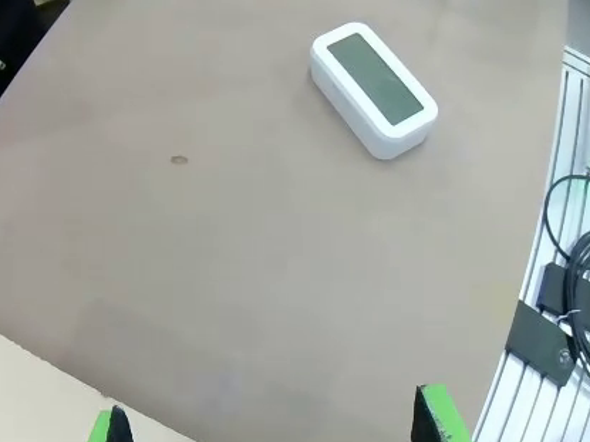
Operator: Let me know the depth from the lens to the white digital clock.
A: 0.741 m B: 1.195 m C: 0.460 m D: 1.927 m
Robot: C
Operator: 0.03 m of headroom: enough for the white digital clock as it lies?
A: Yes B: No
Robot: B
